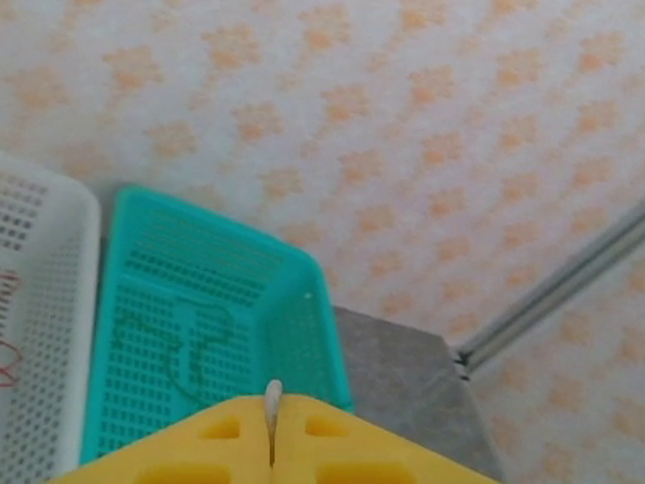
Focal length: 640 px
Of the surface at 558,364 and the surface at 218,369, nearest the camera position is the surface at 218,369.
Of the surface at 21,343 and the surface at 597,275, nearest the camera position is the surface at 21,343.
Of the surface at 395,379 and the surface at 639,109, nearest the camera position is the surface at 639,109.
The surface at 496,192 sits 830mm from the camera.
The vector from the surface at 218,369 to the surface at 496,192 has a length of 410mm.
